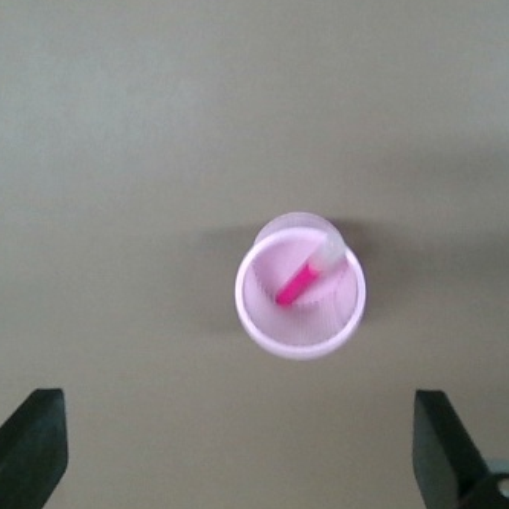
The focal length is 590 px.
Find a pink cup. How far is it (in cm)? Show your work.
Position in the image: (301, 330)
Edge pixels: (260, 234), (337, 346)
Size in the image = sqrt((337 - 260)**2 + (346 - 234)**2) = 136 px
True size ~ 9.5 cm
Distance = focal length * true size / size in the image = 590 * 9.5 / 136 = 41.2 cm
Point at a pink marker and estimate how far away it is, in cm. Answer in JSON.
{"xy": [329, 254], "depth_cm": 40.1}
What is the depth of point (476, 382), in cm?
51.6
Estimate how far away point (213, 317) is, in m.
0.515
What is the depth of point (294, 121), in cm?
49.3
